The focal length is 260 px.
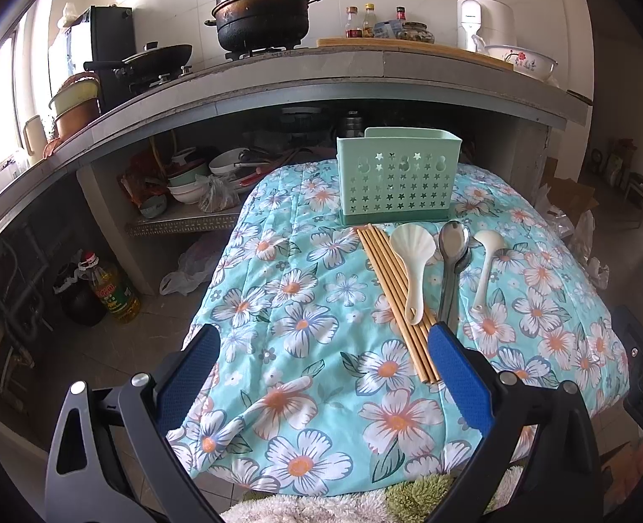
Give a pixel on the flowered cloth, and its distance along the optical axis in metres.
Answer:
(306, 323), 0.262 metres

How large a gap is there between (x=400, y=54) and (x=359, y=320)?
47.5 cm

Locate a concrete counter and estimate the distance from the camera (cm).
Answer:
[280, 85], 41.3 cm

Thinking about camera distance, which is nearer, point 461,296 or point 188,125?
point 461,296

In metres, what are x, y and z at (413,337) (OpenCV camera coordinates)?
(0.092, 0.077, 0.238)

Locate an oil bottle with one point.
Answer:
[112, 293]

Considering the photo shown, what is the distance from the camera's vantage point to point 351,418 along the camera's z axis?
18.3 centimetres

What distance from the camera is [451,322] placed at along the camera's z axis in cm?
24.9

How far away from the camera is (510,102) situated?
0.391 metres

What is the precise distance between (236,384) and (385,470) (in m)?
0.149

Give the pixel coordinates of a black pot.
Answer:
(262,19)

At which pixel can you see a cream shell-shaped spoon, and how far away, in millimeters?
[411, 256], 329 millimeters

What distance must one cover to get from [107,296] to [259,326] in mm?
960

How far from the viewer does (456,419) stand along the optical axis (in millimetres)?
162

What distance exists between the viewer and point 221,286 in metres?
0.318

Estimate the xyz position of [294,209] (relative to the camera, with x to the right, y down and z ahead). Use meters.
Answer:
(-0.046, -0.089, 0.430)

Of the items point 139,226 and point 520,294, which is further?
point 139,226

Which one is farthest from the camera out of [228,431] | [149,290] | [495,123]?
[149,290]

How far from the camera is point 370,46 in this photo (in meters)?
0.350

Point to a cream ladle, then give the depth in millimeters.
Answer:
(486,264), 291 millimeters

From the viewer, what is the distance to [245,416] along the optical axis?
0.586ft

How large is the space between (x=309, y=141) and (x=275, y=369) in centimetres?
84.4

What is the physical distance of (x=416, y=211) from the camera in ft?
1.261
